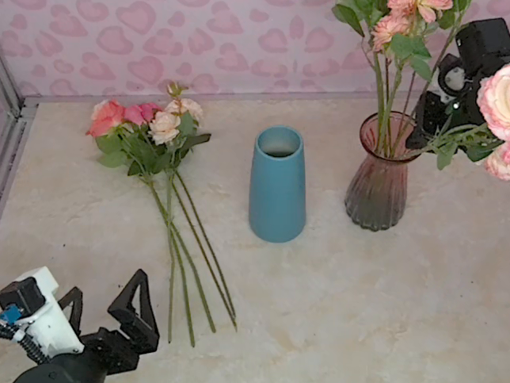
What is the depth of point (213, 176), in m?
1.12
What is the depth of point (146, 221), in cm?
105.4
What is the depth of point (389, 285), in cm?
96.5
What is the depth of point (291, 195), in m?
0.94
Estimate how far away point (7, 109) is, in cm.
125.9
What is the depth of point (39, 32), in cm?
114.8
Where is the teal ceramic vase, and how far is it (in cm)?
(277, 190), 93.3 cm
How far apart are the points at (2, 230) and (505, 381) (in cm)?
85.8
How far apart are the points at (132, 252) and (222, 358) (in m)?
0.24
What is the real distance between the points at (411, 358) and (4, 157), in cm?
85.3
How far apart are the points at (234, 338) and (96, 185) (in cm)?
39.3
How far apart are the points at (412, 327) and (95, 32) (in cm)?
78.6
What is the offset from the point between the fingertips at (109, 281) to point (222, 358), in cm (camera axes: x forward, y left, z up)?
20.5, -11.6, -16.1
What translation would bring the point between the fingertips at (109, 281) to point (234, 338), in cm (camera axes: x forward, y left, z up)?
22.2, -13.2, -13.6
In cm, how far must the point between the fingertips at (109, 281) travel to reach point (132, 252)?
32.3
